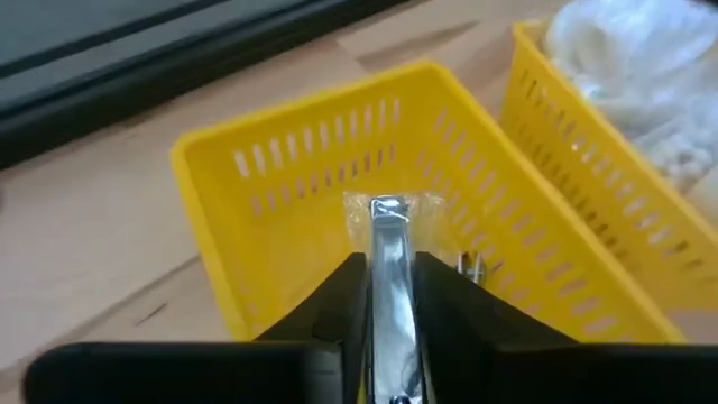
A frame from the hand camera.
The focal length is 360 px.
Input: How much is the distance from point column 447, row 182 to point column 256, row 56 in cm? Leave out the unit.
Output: 14.8
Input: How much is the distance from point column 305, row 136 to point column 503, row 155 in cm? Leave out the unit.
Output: 8.0
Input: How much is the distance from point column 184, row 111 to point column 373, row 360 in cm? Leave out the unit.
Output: 19.0
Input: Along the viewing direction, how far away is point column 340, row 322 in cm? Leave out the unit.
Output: 6.4
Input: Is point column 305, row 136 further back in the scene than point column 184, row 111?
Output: Nope
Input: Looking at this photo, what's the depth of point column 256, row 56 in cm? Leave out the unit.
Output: 23.0
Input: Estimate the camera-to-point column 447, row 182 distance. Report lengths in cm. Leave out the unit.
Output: 17.4
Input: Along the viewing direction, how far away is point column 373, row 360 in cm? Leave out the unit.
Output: 7.9
